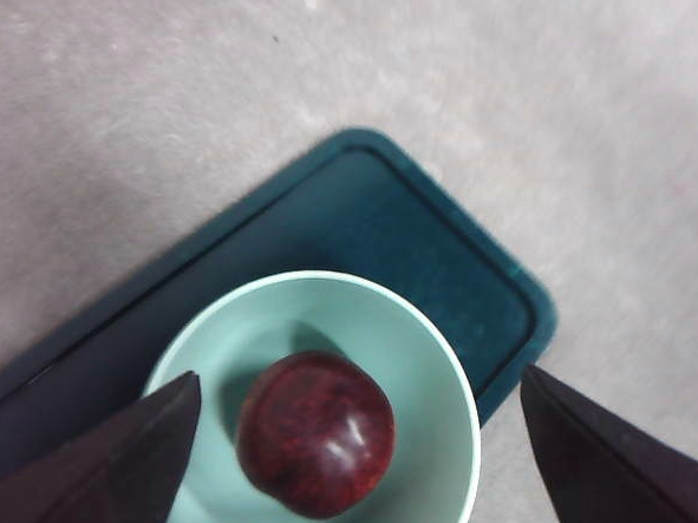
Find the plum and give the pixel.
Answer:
(315, 432)

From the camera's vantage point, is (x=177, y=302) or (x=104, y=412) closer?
(x=104, y=412)

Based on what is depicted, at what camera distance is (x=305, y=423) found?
0.198 m

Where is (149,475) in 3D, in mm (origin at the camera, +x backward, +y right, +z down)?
(-100, -36, 39)

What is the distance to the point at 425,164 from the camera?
1.035 ft

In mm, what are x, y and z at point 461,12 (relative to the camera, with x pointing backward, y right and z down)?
(-370, 78, -173)

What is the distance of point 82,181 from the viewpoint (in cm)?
27.3

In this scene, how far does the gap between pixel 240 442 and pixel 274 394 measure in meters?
0.023

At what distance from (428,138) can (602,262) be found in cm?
12.6

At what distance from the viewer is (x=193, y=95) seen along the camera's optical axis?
0.304m

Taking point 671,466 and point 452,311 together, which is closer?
point 671,466

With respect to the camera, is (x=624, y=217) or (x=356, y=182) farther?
(x=624, y=217)

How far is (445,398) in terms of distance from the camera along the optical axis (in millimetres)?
220

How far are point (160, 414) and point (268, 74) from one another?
259mm

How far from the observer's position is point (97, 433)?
0.309ft

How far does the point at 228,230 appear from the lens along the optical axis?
27.4 centimetres

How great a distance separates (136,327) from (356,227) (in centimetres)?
11.9

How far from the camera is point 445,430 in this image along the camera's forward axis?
0.719 ft
